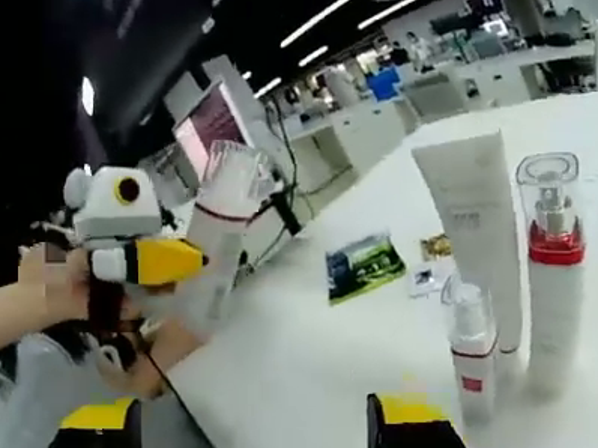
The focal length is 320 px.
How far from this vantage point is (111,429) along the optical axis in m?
0.068

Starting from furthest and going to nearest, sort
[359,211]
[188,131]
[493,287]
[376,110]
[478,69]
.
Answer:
1. [376,110]
2. [478,69]
3. [188,131]
4. [359,211]
5. [493,287]

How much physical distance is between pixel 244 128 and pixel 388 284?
1.313ft

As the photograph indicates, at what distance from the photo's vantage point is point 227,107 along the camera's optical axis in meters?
0.603

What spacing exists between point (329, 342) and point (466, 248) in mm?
228

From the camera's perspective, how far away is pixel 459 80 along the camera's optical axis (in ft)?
5.520

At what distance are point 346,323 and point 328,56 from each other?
18.816 feet

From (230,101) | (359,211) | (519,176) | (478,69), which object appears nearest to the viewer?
(519,176)

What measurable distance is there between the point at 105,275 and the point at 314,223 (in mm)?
599

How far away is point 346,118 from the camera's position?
2.929m

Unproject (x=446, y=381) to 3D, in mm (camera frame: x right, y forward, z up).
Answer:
(135, 232, -130)

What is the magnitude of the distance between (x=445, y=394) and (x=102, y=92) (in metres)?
1.072

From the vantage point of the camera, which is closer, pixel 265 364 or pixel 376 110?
pixel 265 364

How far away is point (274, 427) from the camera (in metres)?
0.273

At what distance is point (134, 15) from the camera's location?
49.2 cm

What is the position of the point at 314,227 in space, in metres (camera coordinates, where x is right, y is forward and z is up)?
(0.037, 0.739, -0.008)

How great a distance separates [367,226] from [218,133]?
0.374 meters

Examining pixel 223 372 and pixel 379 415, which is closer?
pixel 379 415

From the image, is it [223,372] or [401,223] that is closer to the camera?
[223,372]

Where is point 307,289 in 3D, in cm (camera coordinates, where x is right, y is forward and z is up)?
(1.4, 50.4, -10.4)

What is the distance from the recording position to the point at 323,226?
0.717 meters

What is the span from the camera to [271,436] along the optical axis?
0.862 ft

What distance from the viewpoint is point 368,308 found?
38.3 cm
